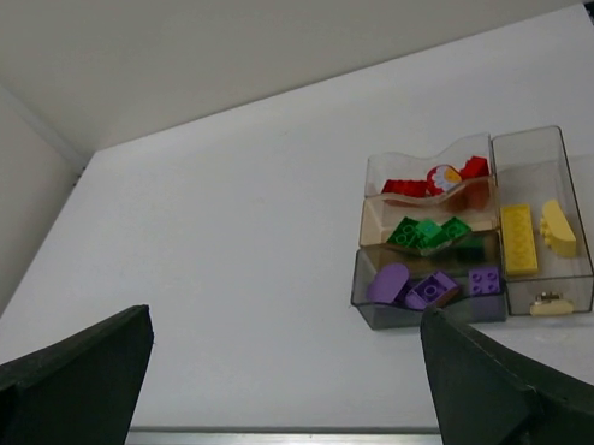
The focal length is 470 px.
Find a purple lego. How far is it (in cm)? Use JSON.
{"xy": [434, 290], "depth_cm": 54.0}
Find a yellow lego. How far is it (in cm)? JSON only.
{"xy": [558, 235], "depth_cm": 50.9}
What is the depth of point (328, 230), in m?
0.697
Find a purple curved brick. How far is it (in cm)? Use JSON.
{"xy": [390, 280], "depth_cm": 55.6}
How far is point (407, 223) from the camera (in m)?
0.605
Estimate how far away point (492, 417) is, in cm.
9.3
